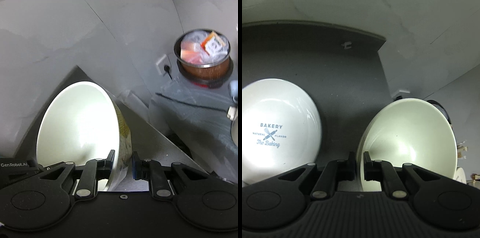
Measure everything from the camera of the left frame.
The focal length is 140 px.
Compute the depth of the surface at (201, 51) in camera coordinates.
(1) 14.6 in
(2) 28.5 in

(1) 14.6 in

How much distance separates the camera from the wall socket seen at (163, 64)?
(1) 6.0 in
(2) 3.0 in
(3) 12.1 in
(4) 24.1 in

(4) 24.1 in

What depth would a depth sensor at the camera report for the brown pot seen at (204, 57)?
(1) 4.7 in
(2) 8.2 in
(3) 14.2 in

(3) 14.2 in

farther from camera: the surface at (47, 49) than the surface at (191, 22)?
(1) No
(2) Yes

(1) No

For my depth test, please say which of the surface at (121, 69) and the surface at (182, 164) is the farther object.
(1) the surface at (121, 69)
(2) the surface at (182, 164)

(1) the surface at (121, 69)

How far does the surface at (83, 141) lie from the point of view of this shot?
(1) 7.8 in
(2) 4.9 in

(1) 7.8 in

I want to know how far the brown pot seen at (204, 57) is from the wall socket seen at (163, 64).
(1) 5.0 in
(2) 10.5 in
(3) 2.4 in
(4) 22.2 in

(2) 10.5 in

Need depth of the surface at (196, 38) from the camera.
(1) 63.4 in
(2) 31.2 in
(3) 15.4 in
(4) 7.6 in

(3) 15.4 in

